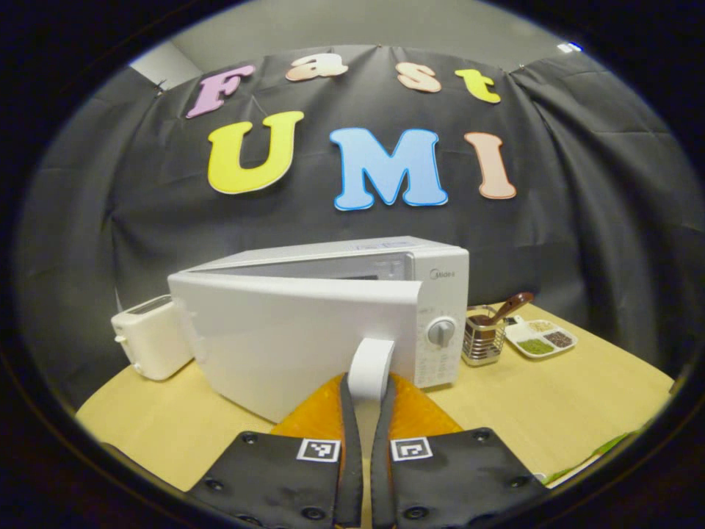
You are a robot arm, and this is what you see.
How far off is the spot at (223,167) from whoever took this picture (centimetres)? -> 63.9 cm
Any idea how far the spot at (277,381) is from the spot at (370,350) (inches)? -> 4.6 in
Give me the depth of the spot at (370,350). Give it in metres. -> 0.127 m
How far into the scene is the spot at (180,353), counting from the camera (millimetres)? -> 429 mm
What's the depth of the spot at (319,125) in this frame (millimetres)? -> 665 mm
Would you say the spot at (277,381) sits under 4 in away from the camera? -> no
